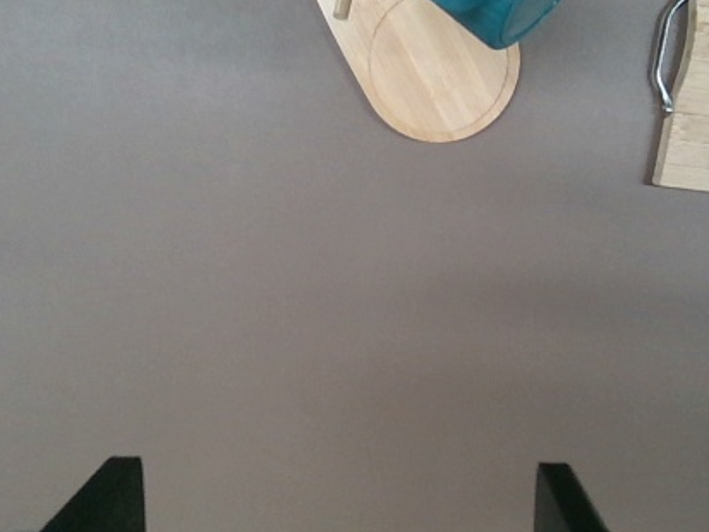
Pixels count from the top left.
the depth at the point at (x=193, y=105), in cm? 58.0 cm
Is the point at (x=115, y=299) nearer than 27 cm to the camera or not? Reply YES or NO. NO
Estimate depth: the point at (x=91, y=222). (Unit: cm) 60.6 cm
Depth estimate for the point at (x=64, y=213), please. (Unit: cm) 60.4 cm
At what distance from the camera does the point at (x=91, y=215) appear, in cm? 60.4 cm
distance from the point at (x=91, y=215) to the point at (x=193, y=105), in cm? 13.6 cm
